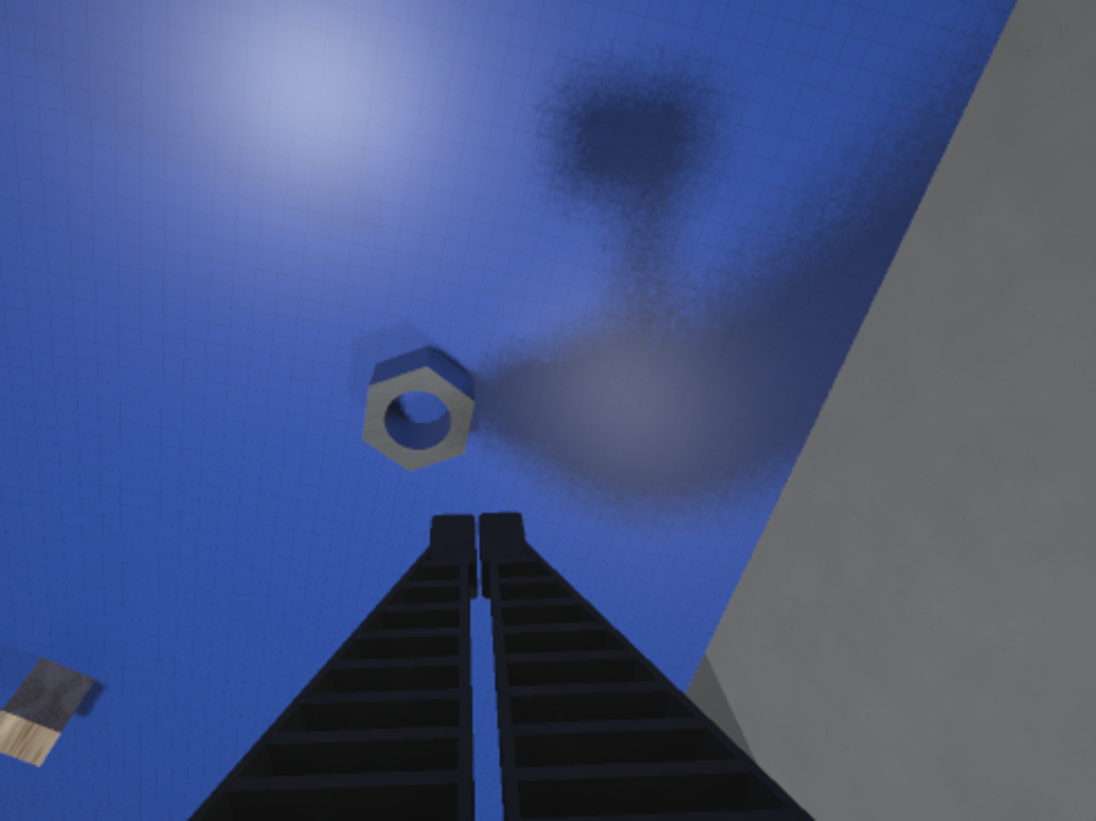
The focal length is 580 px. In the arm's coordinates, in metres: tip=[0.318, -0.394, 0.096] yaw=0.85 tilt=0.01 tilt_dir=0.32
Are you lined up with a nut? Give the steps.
Nut: at (410, 435)
Where the gripper would land: (468, 358)
Gap right in the picture ~ -0.024 m
Gap up in the picture ~ -0.028 m
Picture right, in the arm's axes = (cos(yaw), sin(yaw)) = (cos(0.85), sin(0.85)) = (0.660, 0.751)
Picture up, in the arm's axes = (-sin(yaw), cos(yaw)) = (-0.751, 0.660)
Move = gap right * picture right + gap up * picture up = -0.024 * (0.660, 0.751) + (-0.028) * (-0.751, 0.660) = (0.005, -0.037) m
Target = tip + move = (0.318, -0.394) + (0.005, -0.037) = (0.323, -0.431) m
Length of the move = sqrt(0.005**2 + (-0.037)**2) = 0.037 m
Lined up (within 0.02 m)? 0.037 >= 0.02, so no
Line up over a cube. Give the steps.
Cube: at (39, 711)
Where the gripper would land: (468, 358)
Gap right in the picture ~ -0.201 m
Gap up in the picture ~ -0.155 m
Picture right, in the arm's axes = (cos(yaw), sin(yaw)) = (cos(0.85), sin(0.85)) = (0.660, 0.751)
Picture up, in the arm's axes = (-sin(yaw), cos(yaw)) = (-0.751, 0.660)
Move = gap right * picture right + gap up * picture up = -0.201 * (0.660, 0.751) + (-0.155) * (-0.751, 0.660) = (-0.016, -0.253) m
Target = tip + move = (0.318, -0.394) + (-0.016, -0.253) = (0.302, -0.647) m
Length of the move = sqrt((-0.016)**2 + (-0.253)**2) = 0.254 m
Lined up before moving (within 0.02 m)? 0.254 >= 0.02, so no
